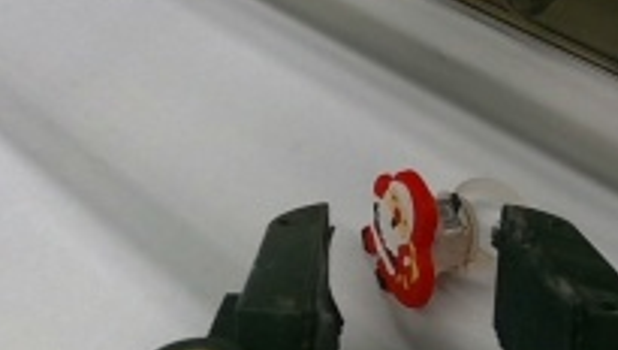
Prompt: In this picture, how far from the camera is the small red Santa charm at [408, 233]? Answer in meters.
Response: Maybe 0.109 m.

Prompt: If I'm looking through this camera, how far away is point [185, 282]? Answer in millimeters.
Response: Looks like 132 mm.

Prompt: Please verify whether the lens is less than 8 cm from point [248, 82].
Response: no

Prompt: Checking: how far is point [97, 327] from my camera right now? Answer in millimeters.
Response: Somewhere near 128 mm.

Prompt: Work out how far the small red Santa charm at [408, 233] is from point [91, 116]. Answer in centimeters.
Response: About 8.9 cm, straight-line.

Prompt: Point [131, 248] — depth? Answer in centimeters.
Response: Somewhere near 13.8 cm.

